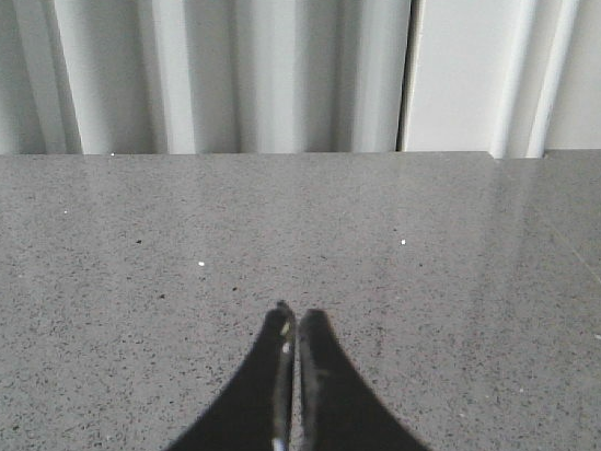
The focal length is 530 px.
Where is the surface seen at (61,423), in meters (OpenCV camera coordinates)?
(-0.150, 0.124, 0.345)

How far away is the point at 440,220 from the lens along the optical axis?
562 millimetres

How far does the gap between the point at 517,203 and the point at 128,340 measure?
1.406 ft

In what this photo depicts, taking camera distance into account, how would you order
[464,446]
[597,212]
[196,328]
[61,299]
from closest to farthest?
[464,446], [196,328], [61,299], [597,212]

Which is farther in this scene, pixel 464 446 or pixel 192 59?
pixel 192 59

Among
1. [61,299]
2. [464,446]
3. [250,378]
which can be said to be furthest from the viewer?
[61,299]

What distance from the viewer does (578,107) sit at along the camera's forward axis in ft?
2.26

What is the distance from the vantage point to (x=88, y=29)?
640mm

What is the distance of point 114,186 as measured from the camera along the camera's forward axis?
0.62 meters

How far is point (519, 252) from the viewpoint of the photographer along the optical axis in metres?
0.51

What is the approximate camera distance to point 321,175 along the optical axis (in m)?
0.65

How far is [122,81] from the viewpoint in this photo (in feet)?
2.24

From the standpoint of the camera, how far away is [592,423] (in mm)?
348

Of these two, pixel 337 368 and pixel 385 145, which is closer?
pixel 337 368

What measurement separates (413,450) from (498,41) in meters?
0.66

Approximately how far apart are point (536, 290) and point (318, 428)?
0.44m

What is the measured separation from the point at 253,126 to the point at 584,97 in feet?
1.40

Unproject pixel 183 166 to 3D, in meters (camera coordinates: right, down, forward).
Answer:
(-0.148, -0.074, 0.672)

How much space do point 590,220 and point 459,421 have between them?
1.061 feet

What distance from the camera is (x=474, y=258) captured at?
0.50m

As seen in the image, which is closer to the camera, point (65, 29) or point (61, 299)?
point (61, 299)

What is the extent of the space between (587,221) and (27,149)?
2.281 feet

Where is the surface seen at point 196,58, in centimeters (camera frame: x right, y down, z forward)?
(-12.9, -20.6, 65.4)
